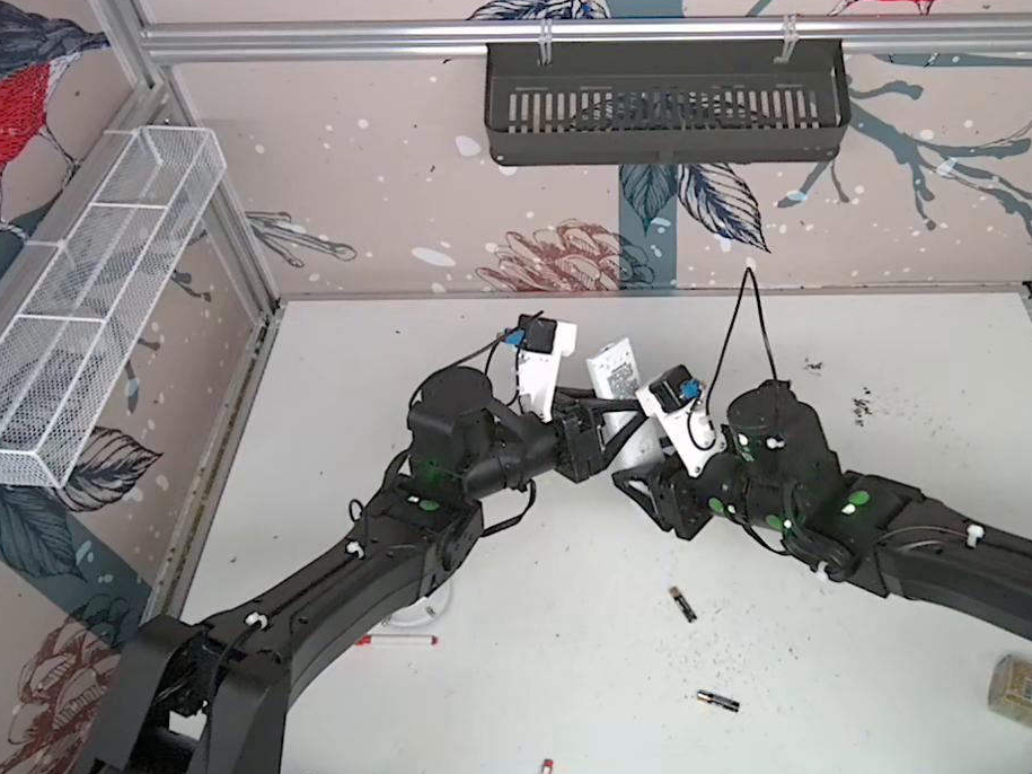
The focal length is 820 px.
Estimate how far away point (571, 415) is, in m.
0.714
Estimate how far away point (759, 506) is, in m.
0.685
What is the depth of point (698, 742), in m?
0.838
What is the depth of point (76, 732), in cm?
86.0
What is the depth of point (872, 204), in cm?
118.1
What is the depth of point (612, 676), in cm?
87.9
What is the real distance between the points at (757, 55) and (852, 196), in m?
0.303
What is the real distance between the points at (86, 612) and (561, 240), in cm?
75.3
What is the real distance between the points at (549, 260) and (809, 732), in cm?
74.2
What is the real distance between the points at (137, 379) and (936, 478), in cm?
100.1
